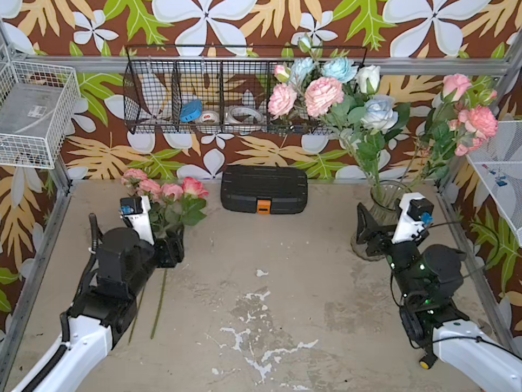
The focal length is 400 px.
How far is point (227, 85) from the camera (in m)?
0.983
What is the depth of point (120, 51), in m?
0.941
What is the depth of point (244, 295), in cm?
98.7
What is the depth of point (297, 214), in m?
1.150
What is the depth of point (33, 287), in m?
1.065
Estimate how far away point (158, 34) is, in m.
0.911
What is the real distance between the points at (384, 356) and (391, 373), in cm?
4.0
